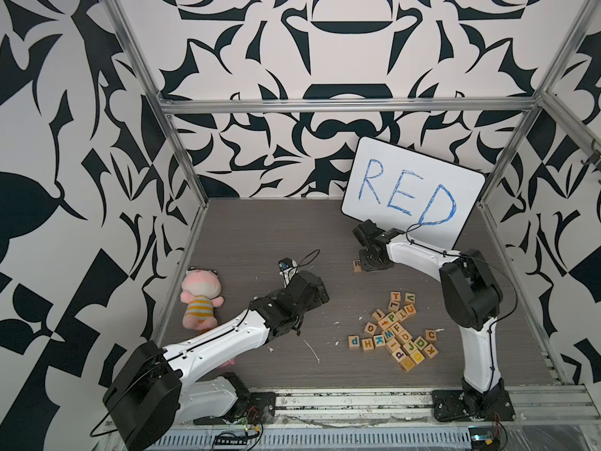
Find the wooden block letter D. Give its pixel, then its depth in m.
(420, 342), 0.836 m
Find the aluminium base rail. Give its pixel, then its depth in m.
(295, 409), 0.767 m
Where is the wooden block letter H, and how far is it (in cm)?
(367, 343), 83.5 cm
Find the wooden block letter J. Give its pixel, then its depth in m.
(410, 347), 0.831 m
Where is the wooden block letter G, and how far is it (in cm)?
(369, 329), 85.9 cm
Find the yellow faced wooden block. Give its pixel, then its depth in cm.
(406, 363), 80.4 cm
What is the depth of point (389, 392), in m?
0.789
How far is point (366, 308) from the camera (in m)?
0.930
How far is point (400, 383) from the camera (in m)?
0.799
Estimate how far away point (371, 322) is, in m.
0.888
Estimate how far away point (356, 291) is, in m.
0.968
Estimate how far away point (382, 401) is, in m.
0.770
